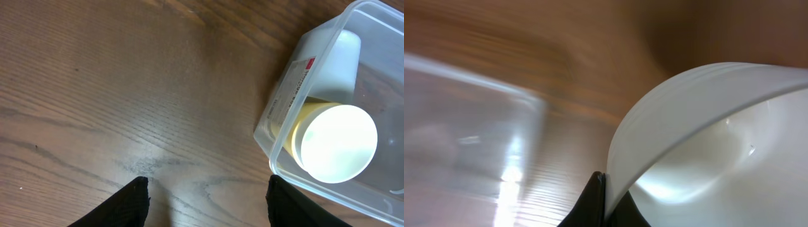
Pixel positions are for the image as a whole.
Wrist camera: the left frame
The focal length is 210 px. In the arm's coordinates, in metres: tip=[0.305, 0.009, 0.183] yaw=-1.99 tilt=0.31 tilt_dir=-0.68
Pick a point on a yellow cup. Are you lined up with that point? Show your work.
Yellow cup: at (337, 142)
Where the gripper would land: (190, 116)
Error right in the picture ≈ 0.139 m
Error up in the picture ≈ -0.007 m
Picture right, in the arm's axes = (cos(yaw), sin(yaw)) = (cos(-1.99), sin(-1.99)) = (-0.407, -0.913)
Picture up, in the arm's axes = (-sin(yaw), cos(yaw)) = (0.913, -0.407)
Move = error right · picture right + error up · picture up = 0.139 · (-0.407, -0.913) + (-0.007) · (0.913, -0.407) = (-0.063, -0.124) m
Goal = tip + move = (0.305, 0.009) + (-0.063, -0.124) = (0.242, -0.115) m
Length of the move = √((-0.063)² + (-0.124)²) = 0.139 m
Lined up (within 0.02 m)? 0.139 ≥ 0.02, so no
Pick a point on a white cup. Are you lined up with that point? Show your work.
White cup: at (337, 60)
Where the gripper would land: (190, 116)
Error right in the picture ≈ 0.152 m
Error up in the picture ≈ 0.073 m
Picture right, in the arm's axes = (cos(yaw), sin(yaw)) = (cos(-1.99), sin(-1.99)) = (-0.407, -0.913)
Picture up, in the arm's axes = (-sin(yaw), cos(yaw)) = (0.913, -0.407)
Move = error right · picture right + error up · picture up = 0.152 · (-0.407, -0.913) + 0.073 · (0.913, -0.407) = (0.005, -0.168) m
Goal = tip + move = (0.305, 0.009) + (0.005, -0.168) = (0.310, -0.159) m
Length of the move = √(0.005² + (-0.168)²) = 0.168 m
Lined up (within 0.02 m)? 0.168 ≥ 0.02, so no
